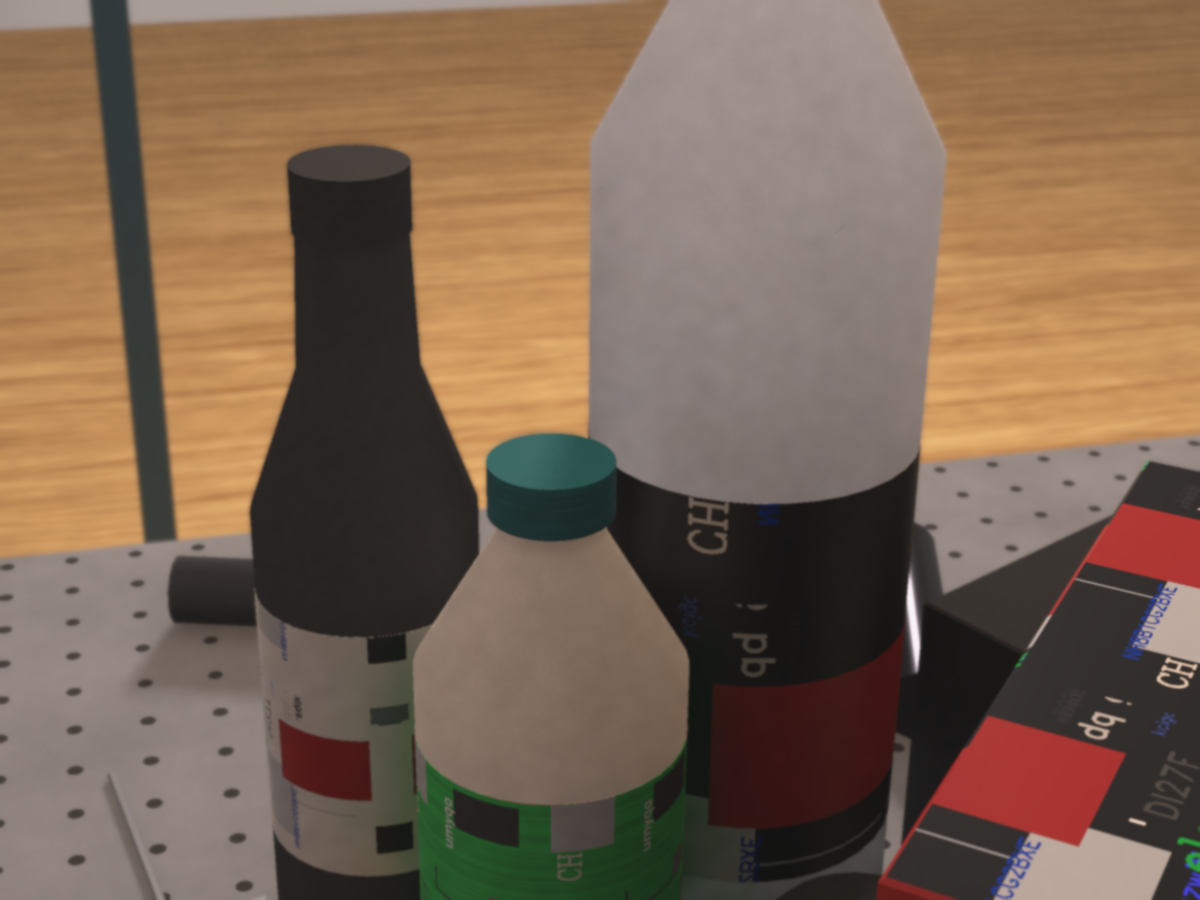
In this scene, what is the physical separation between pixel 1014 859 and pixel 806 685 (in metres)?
0.23

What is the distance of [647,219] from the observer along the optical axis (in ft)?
1.53

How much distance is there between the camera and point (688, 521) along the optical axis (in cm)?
49.1

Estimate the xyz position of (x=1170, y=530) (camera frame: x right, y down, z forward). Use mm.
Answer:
(108, 15, 373)

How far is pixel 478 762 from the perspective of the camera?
45.4 cm

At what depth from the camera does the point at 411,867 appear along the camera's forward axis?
21.12 inches

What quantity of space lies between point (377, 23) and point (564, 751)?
459.4 centimetres

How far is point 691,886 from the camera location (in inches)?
21.18

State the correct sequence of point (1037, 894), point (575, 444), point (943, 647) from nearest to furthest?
1. point (1037, 894)
2. point (575, 444)
3. point (943, 647)

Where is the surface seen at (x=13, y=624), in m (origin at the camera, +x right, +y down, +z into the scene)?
(-0.217, 0.064, 0.730)

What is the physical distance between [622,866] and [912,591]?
26.6 cm

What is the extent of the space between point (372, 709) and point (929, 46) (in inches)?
173.82

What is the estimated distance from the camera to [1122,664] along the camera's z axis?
32.9cm

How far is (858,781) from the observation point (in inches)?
21.03

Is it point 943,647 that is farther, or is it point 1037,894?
point 943,647

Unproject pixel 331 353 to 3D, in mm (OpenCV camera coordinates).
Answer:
(-66, -24, 485)

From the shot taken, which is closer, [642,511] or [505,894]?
[505,894]

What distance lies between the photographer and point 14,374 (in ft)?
9.51

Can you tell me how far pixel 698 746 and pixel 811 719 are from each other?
0.100 ft

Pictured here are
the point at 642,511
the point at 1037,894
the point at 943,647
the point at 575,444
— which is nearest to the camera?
the point at 1037,894

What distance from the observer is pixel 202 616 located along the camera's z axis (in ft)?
2.36

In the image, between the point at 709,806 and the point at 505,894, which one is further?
the point at 709,806

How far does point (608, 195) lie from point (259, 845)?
25.2cm
